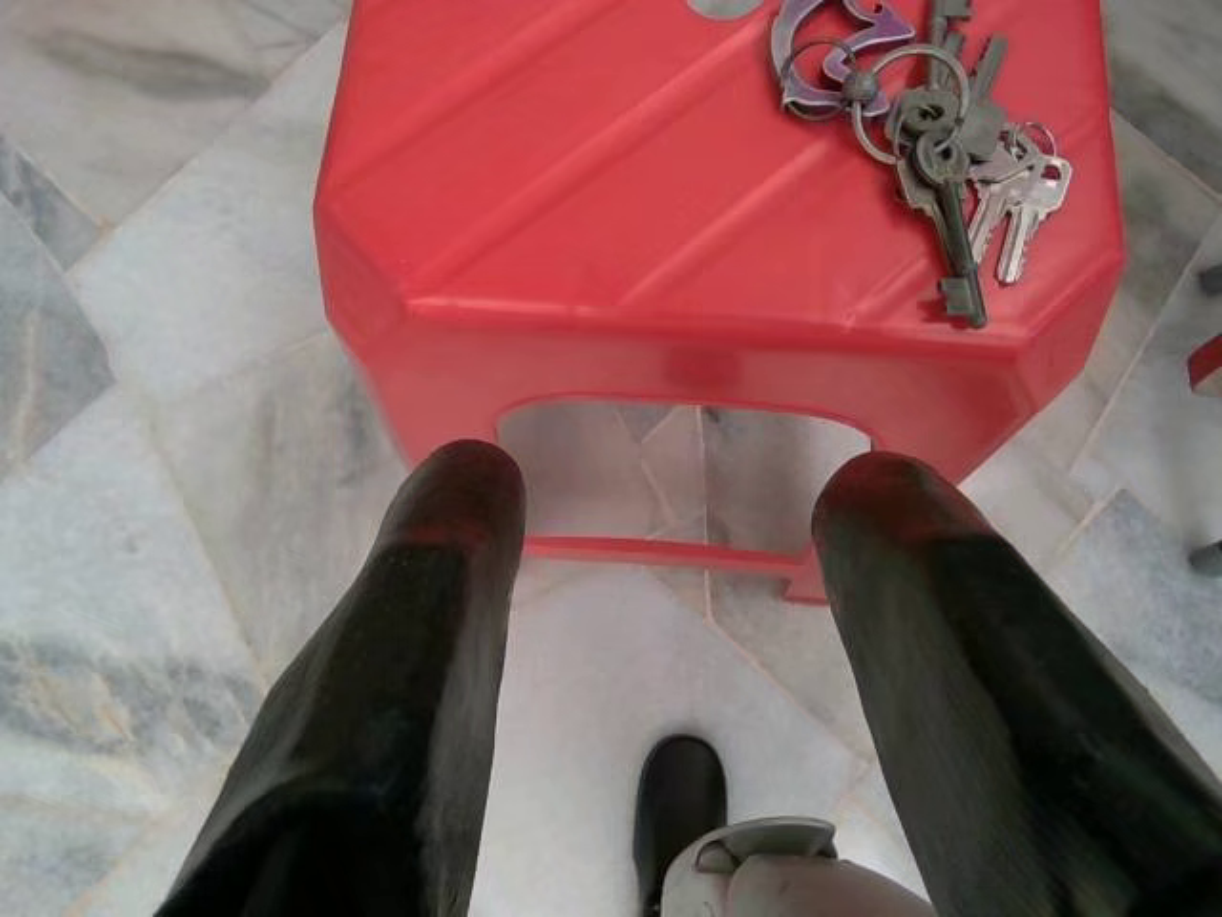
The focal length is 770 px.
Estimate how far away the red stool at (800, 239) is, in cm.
23.6
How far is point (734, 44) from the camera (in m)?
0.24
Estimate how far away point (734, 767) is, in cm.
61.4
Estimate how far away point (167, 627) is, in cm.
63.8
